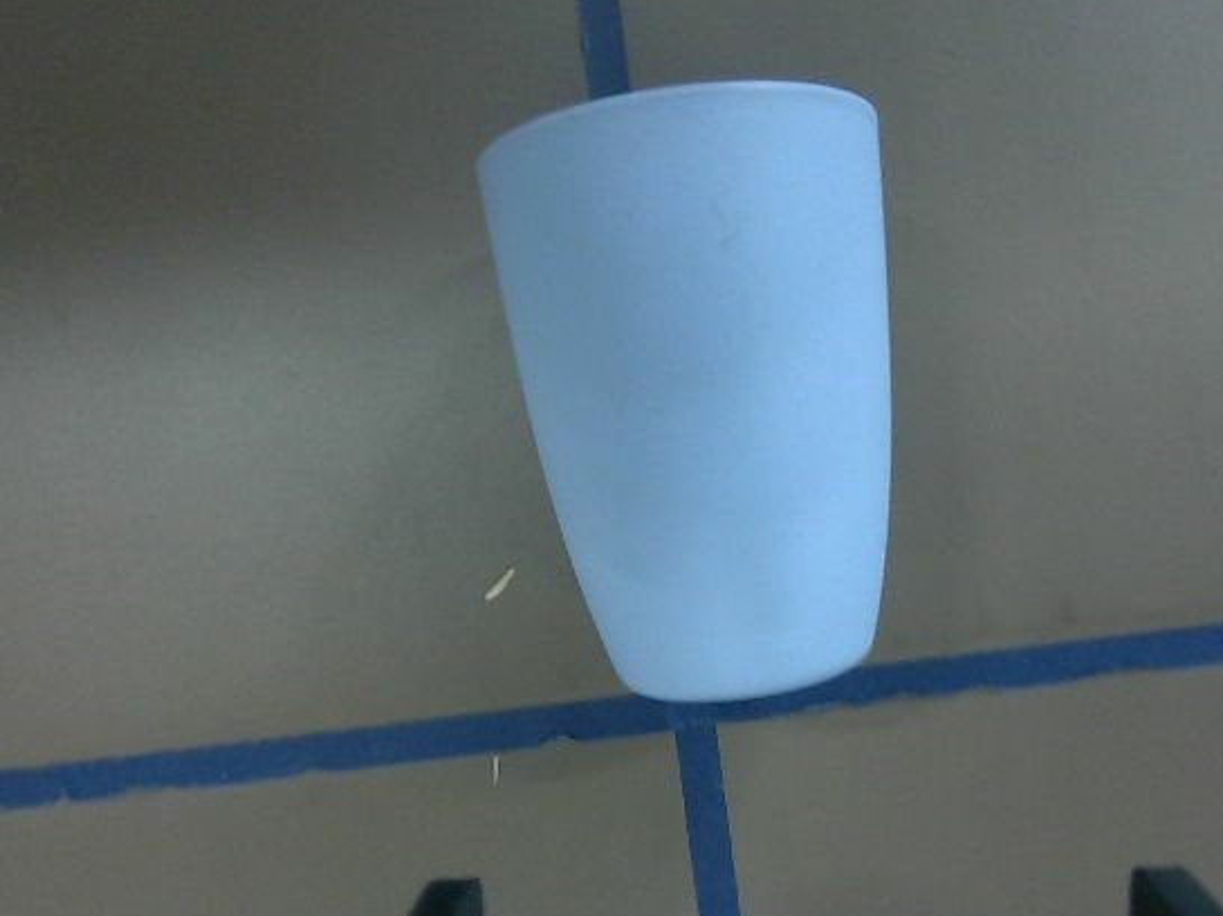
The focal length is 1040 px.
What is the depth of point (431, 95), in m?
0.244
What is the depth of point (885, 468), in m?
0.203
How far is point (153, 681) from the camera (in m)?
0.242
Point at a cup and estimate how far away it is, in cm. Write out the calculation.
Position in the image: (685, 232)
Opposite edges: (673, 88), (717, 699)
Span in the image = √((717 - 673)² + (699 - 88)²) = 613 px
Real span ≈ 10.6 cm
Depth = focal length × real span / span in the image = 1040 × 10.6 / 613 = 18.0 cm
